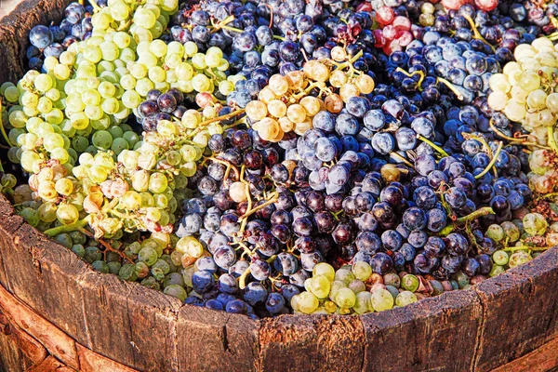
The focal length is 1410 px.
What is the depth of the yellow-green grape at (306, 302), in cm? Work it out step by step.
Endpoints: (290, 302), (319, 302)
Actual size ~ 2.1 cm
Apparent size = 319 - 290 = 29 px
Depth = focal length * actual size / apparent size = 1410 * 2.1 / 29 = 102.1 cm
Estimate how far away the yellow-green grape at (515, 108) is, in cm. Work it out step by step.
Endpoints: (505, 105), (525, 117)
Actual size ~ 1.9 cm
Apparent size = sqrt((525 - 505)**2 + (117 - 105)**2) = 23 px
Depth = focal length * actual size / apparent size = 1410 * 1.9 / 23 = 116.5 cm
